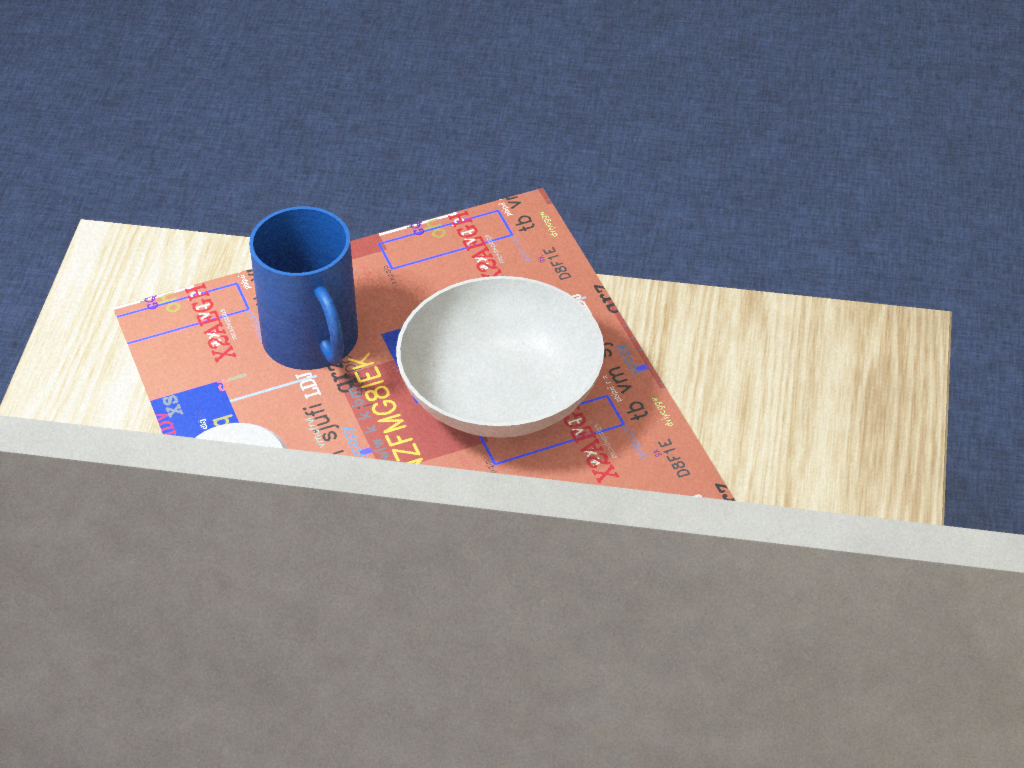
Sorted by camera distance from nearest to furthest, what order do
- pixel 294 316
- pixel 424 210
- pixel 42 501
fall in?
pixel 42 501, pixel 294 316, pixel 424 210

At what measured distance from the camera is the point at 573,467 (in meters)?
1.718

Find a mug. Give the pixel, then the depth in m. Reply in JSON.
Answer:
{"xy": [305, 302], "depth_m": 1.736}

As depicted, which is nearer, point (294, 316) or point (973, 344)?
point (294, 316)

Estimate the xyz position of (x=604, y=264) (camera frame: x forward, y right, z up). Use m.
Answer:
(2.813, 0.118, 0.152)

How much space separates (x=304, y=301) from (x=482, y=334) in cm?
15.6

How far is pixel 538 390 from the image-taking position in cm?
176.8

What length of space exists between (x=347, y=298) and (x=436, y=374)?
9.3 cm

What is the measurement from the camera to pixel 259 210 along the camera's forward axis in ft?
9.474

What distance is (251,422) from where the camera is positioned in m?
1.753

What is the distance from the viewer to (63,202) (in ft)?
9.521

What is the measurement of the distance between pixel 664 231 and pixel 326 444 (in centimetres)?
119.3

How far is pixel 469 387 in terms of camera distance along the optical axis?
177.1 cm

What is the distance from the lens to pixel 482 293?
1796 millimetres

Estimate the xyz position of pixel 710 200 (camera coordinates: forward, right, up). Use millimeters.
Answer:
(2893, 260, 240)

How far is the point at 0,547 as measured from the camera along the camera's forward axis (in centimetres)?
100.2

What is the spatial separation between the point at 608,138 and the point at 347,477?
2084 millimetres

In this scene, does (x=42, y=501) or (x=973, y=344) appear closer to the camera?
(x=42, y=501)
